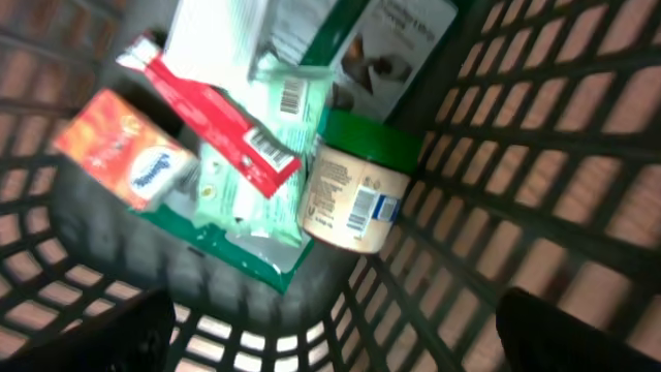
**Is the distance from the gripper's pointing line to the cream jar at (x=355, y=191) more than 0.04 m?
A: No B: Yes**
A

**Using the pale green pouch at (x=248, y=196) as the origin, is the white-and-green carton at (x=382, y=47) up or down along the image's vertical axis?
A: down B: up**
B

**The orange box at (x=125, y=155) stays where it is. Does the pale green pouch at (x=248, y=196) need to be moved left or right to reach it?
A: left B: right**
A

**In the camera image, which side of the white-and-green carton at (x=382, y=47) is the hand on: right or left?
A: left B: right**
A

